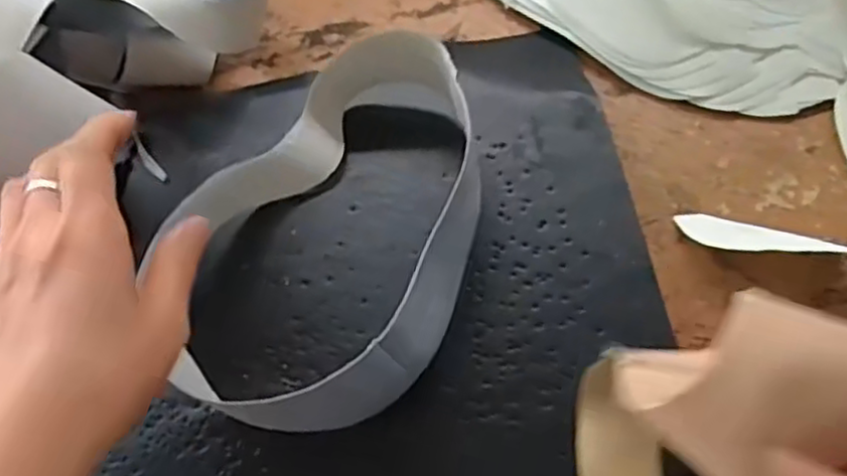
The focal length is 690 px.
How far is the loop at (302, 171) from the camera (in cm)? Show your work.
Edges: (350, 45), (350, 427)
True size: about 21.4 cm
Size in pixels = 427 - 45 = 382 px
Distance = focal length * true size / size in pixels = 690 * 21.4 / 382 = 38.7 cm
